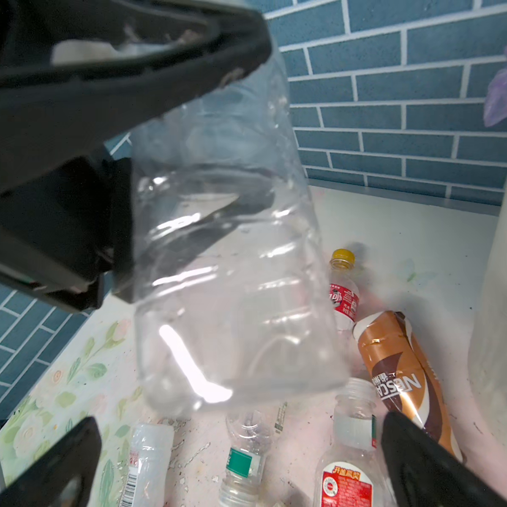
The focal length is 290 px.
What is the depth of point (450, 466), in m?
0.065
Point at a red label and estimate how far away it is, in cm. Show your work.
Location: (344, 492)
Edge pixels: (322, 486), (372, 486)
Span in pixels = 372 - 322 = 50 px
True span ≈ 4.2 cm
Depth = focal length * true span / span in pixels = 290 * 4.2 / 50 = 24.4 cm
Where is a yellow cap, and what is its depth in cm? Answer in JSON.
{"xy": [342, 254], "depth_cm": 39.3}
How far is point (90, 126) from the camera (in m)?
0.061
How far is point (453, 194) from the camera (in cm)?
43.5
